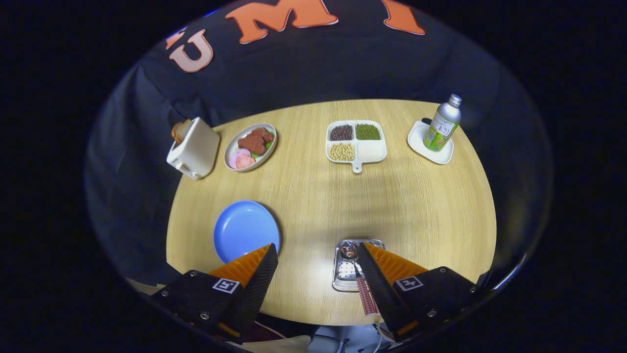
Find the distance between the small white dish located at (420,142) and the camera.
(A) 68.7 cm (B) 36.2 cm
(B)
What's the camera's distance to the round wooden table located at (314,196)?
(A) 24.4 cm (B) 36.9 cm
(B)
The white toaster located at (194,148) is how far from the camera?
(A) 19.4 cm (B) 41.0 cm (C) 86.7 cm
(B)
